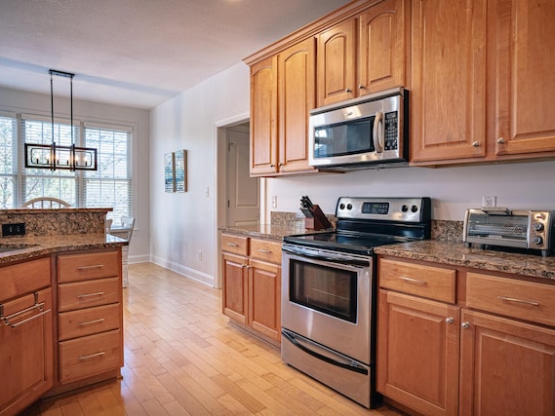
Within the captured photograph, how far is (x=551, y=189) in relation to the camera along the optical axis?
1.87 meters

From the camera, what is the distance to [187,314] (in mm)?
3662

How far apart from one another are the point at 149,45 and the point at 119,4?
79 centimetres

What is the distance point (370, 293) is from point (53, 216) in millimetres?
2201

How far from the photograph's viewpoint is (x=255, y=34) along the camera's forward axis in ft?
11.3

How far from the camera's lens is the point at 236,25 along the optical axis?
326 centimetres

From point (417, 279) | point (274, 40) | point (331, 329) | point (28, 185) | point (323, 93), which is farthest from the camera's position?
point (28, 185)

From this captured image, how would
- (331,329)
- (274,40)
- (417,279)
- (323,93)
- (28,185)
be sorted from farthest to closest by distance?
(28,185) > (274,40) > (323,93) > (331,329) > (417,279)

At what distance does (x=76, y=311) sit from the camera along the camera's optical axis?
7.28 feet

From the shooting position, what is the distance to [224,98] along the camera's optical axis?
449 cm

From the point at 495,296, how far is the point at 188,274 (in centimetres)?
438

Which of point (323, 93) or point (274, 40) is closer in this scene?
point (323, 93)

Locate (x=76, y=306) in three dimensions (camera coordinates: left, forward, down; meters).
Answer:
(1.19, 2.22, 0.58)

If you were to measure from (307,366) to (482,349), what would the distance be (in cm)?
113

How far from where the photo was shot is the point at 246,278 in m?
2.98

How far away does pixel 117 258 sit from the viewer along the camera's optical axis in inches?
93.4

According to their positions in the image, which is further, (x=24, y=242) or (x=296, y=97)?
(x=296, y=97)

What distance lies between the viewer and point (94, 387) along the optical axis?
2.30 meters

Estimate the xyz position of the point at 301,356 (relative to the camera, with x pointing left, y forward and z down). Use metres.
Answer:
(-0.16, 2.42, 0.97)

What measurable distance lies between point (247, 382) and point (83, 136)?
16.6 ft

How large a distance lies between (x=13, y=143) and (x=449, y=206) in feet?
19.0

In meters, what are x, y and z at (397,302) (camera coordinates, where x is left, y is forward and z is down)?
(-0.62, 1.90, 0.49)
